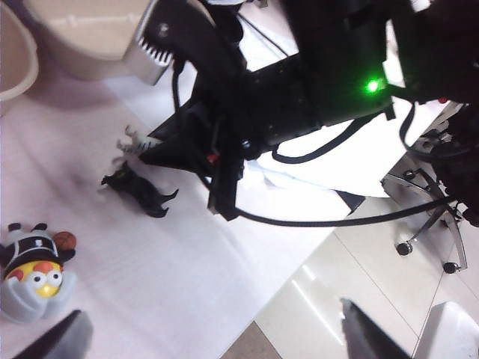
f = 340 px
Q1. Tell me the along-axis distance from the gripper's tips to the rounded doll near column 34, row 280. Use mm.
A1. Approximately 71 millimeters.

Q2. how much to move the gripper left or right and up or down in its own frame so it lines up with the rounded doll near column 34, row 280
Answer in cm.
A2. 10.8 centimeters to the left, 6.0 centimeters down.

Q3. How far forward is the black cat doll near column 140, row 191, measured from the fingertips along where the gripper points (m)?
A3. Approximately 0.168 meters.

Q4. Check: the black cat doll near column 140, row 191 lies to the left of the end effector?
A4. Yes.

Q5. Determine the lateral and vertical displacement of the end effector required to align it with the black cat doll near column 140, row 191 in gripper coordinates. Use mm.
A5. 76 millimeters to the left, 60 millimeters down.

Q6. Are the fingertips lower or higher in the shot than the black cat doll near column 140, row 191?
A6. Lower.

